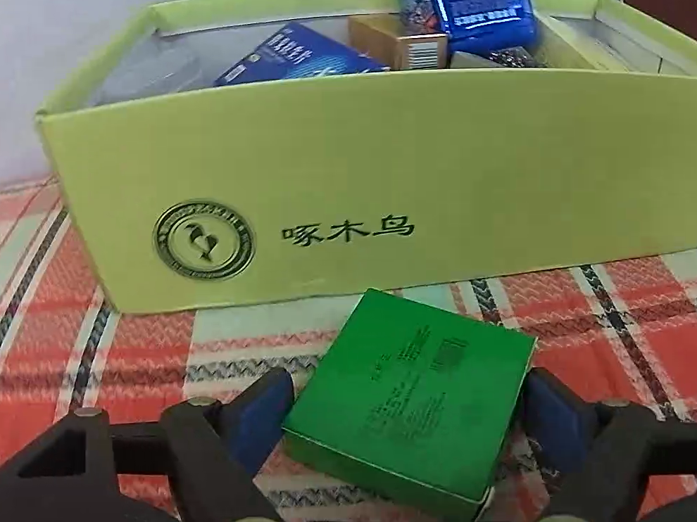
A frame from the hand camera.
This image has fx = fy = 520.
breadth of the green packet: 5.5 centimetres
the green packet depth: 13.5 centimetres
the green packet at pixel (405,411) → the lime-green storage box at pixel (260,192) length: 8.1 centimetres
